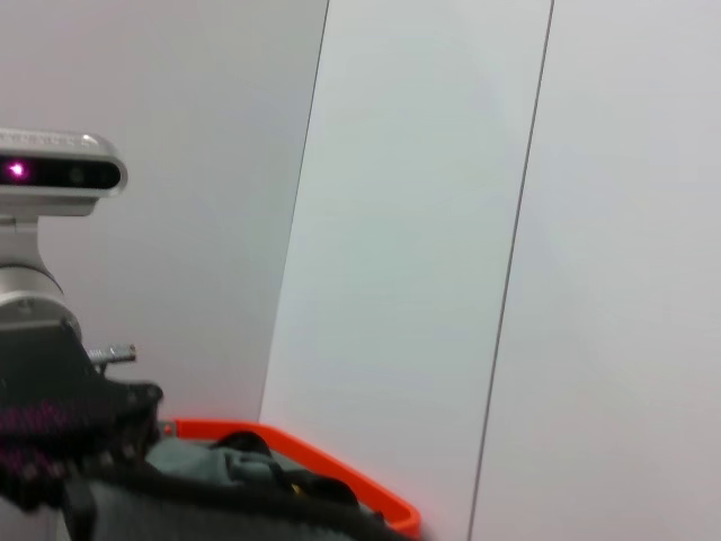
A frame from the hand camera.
**From where this photo was taken, how far away is the spot at (474, 418)?**
about 59.8 centimeters

**What is the depth value of the spot at (555, 87)?**
about 58.5 centimeters

**Which one is farther, camera-wise: the spot at (273, 154) or the spot at (651, 232)?**
the spot at (273, 154)

**For the log: distance between the spot at (555, 87) and the spot at (651, 232)?**
about 16.6 centimeters

**How far into the scene is the spot at (496, 158), counting from the camera?**
about 62.7 centimeters

**Checking: how far is the spot at (157, 166) from my camera right now?**
about 80.2 centimeters

**Looking at this photo, what's the depth of the spot at (327, 440)?**
about 76.7 centimeters

**Distance from the spot at (157, 166) to the spot at (474, 418)?**
about 47.0 centimeters

